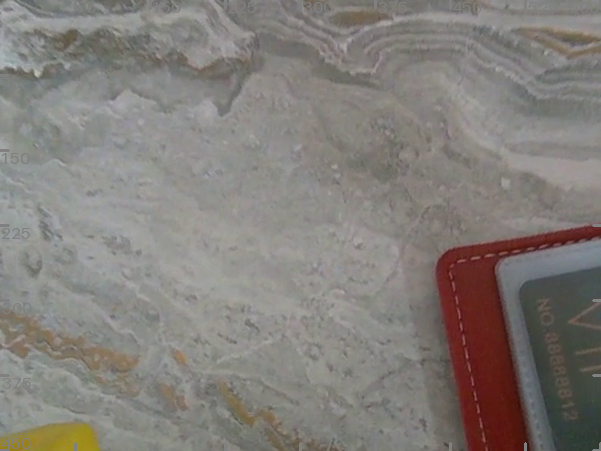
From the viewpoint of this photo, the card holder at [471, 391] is 109 mm away.
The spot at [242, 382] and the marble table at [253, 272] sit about 26 mm from each other.
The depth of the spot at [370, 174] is 127 mm.
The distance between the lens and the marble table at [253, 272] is 129 mm.
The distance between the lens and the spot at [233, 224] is 132 mm.
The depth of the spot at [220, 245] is 132 mm.
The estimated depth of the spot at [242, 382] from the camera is 124 mm.
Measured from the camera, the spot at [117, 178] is 142 mm away.
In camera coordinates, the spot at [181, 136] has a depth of 140 mm.
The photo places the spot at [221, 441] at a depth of 122 mm.
